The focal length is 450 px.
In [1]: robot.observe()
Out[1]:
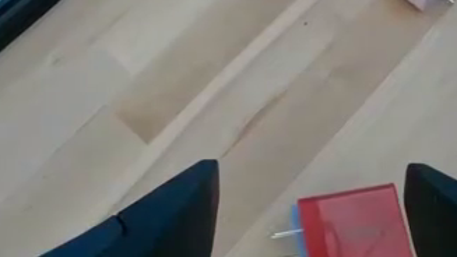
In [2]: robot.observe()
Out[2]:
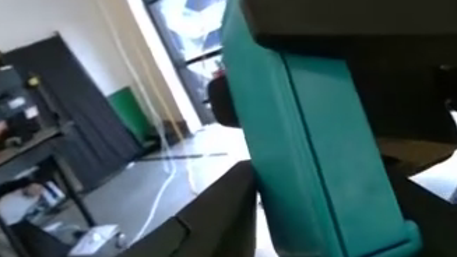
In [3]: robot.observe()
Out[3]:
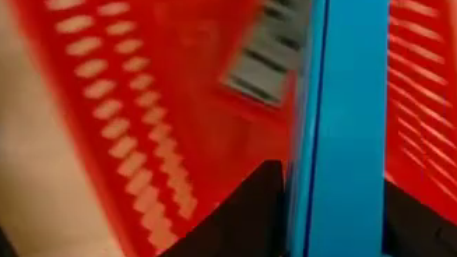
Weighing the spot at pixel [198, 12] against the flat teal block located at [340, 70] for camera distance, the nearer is the flat teal block located at [340, 70].
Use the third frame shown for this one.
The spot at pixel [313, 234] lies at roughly 7 cm from the camera.
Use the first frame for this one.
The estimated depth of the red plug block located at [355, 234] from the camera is 24 cm.
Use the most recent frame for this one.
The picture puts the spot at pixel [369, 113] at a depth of 7 cm.
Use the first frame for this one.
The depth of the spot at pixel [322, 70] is 33 cm.
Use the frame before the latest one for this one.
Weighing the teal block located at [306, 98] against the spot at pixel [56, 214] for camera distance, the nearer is the teal block located at [306, 98].
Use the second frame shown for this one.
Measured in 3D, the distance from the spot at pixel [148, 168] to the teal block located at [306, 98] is 508 cm.
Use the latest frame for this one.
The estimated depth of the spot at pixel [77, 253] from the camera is 23 cm.
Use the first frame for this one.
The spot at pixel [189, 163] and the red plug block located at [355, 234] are 13 cm apart.
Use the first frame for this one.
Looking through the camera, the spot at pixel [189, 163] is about 32 cm away.
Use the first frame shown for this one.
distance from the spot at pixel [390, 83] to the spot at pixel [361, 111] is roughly 3 cm
